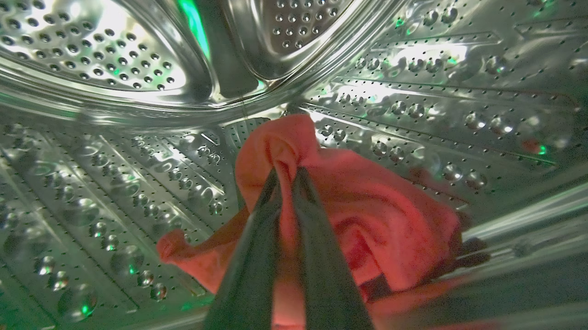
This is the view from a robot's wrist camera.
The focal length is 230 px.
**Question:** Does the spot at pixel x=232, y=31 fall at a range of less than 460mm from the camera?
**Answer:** yes

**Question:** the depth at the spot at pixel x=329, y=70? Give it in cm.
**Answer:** roughly 31.6cm

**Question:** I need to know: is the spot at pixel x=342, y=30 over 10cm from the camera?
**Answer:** yes

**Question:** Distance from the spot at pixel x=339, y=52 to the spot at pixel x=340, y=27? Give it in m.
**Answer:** roughly 0.031m

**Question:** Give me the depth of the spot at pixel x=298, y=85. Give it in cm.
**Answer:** roughly 33.3cm

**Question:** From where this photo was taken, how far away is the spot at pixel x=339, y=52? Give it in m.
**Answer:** roughly 0.301m

